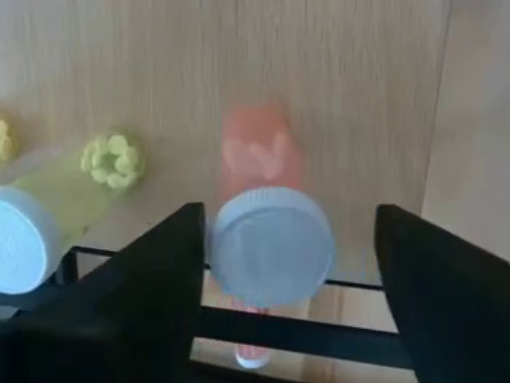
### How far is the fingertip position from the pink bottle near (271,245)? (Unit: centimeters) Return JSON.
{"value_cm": 1.0}

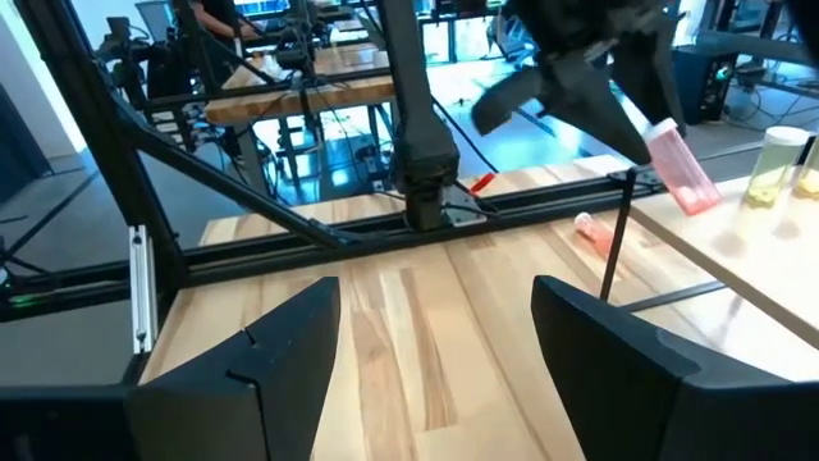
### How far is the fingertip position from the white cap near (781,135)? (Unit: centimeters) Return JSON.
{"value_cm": 37.2}

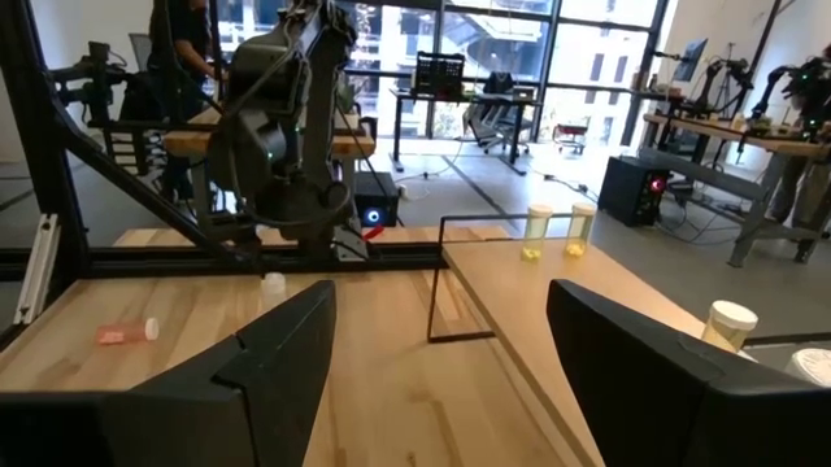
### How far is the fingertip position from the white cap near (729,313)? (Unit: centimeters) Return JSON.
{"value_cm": 27.6}

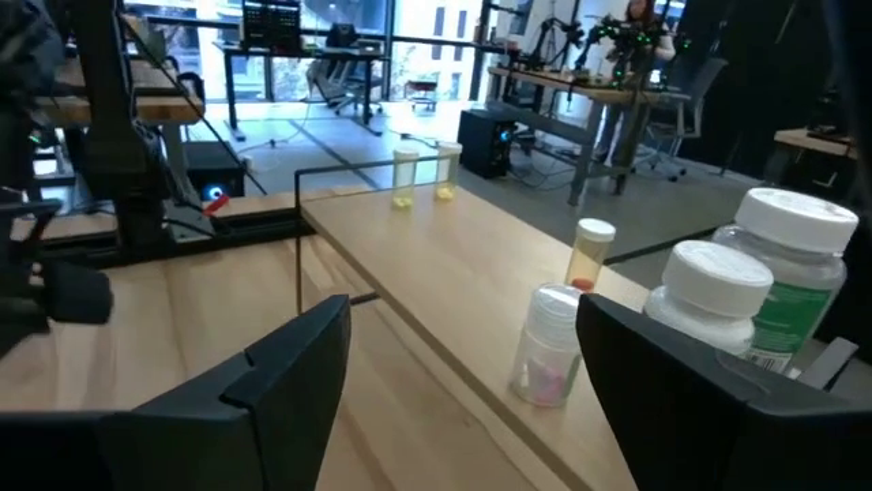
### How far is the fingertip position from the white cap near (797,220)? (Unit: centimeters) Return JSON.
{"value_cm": 20.6}

